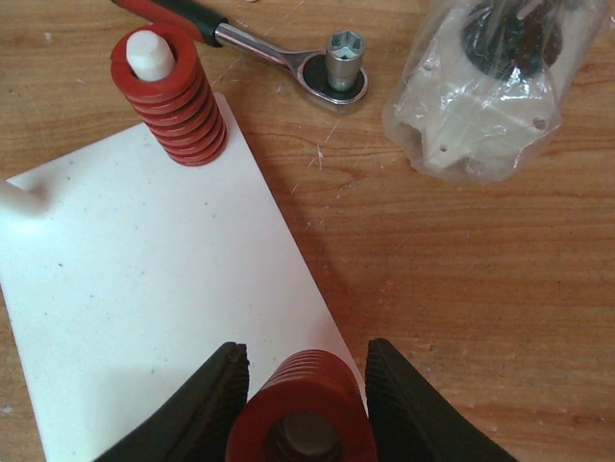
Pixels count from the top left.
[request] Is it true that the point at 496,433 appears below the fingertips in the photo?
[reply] Yes.
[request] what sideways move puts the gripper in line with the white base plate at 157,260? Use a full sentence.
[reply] The lateral shift required before the jaws line up with the white base plate at 157,260 is 6.4 cm left.
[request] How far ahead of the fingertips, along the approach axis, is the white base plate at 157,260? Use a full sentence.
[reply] Depth-wise, along the approach, the white base plate at 157,260 lies in front of the fingers by 6.3 cm.
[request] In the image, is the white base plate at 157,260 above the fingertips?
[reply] Yes.
